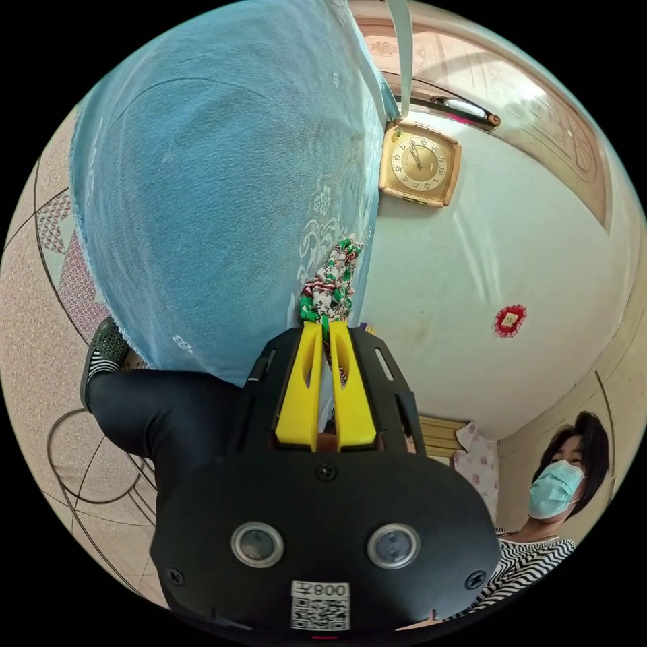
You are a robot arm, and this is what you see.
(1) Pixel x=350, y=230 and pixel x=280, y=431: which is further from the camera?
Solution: pixel x=350, y=230
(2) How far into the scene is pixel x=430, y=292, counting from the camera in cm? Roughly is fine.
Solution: Estimated at 107 centimetres.
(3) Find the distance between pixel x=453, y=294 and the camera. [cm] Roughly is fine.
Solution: Estimated at 102 centimetres.
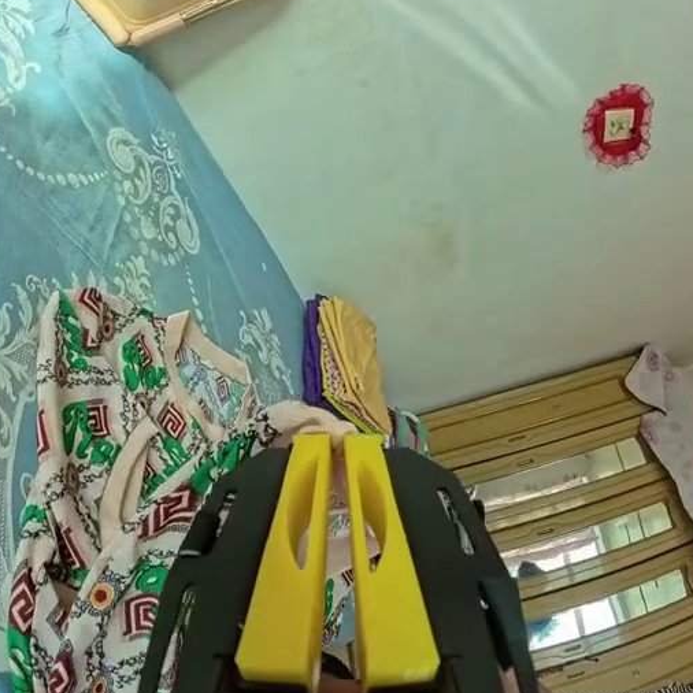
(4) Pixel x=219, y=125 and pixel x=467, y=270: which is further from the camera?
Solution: pixel x=467, y=270
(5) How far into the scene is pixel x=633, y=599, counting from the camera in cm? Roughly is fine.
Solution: Estimated at 130 centimetres.
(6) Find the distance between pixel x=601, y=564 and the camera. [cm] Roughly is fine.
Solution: Estimated at 145 centimetres.
